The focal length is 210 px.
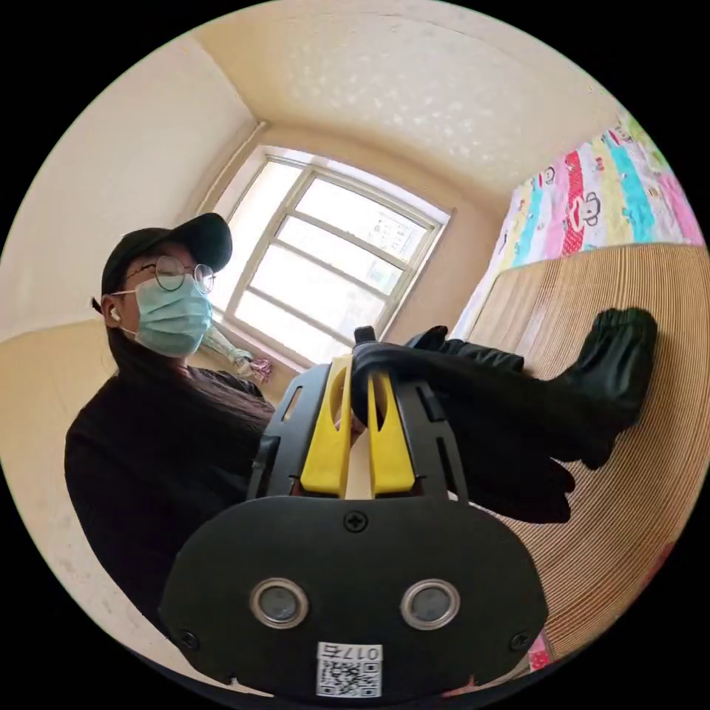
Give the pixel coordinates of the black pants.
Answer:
(518, 399)

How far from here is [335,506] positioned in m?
0.048

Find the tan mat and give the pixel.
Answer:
(629, 532)

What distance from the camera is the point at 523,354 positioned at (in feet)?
1.812

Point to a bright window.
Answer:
(333,259)
